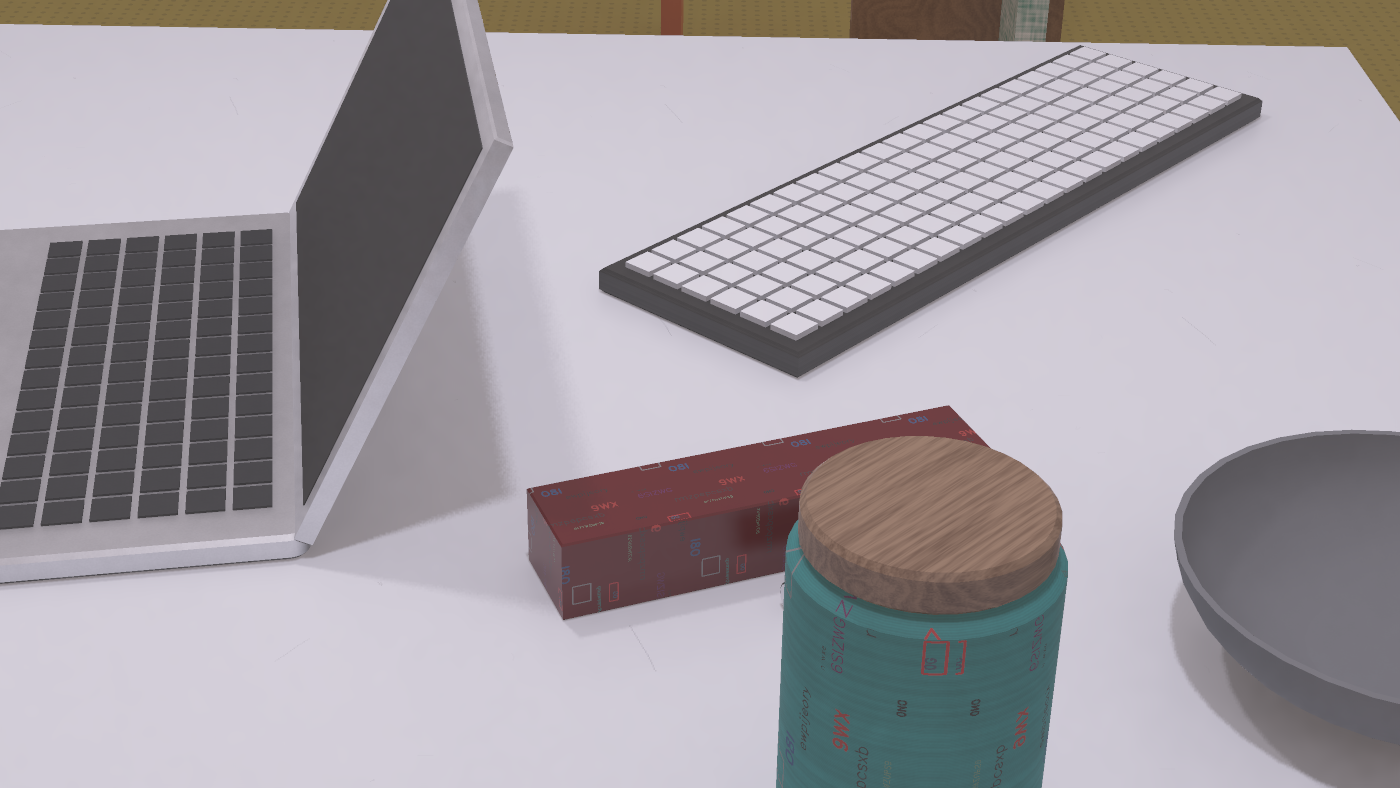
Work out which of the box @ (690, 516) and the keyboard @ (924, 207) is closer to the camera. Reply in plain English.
The closer one is the box.
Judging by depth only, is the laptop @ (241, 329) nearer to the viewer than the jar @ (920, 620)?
No
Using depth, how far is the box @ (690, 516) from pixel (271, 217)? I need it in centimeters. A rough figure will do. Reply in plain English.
roughly 38 cm
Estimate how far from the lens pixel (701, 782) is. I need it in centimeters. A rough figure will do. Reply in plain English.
About 74 cm from the camera.
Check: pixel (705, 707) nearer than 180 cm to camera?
Yes
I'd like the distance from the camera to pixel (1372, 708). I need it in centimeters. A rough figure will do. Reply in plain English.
71 cm, roughly.
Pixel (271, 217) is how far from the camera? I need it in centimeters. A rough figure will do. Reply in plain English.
110 cm from the camera.
